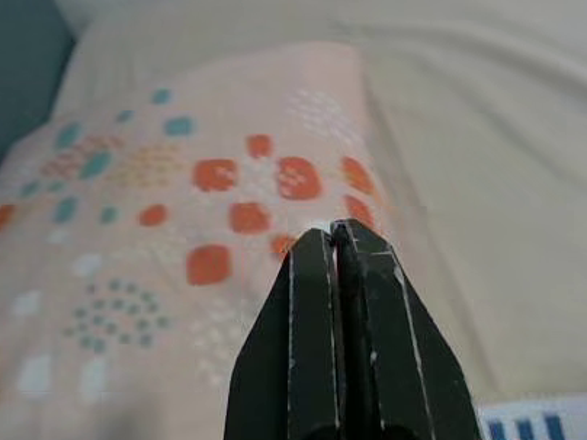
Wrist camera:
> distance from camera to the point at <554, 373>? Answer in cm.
40.4 centimeters, roughly.
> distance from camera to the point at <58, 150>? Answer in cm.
49.4 centimeters, roughly.
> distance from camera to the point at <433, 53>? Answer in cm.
63.5 centimeters, roughly.
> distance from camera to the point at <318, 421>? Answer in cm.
6.6 centimeters, roughly.
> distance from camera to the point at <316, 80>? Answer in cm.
52.5 centimeters, roughly.
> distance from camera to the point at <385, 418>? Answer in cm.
6.5 centimeters, roughly.
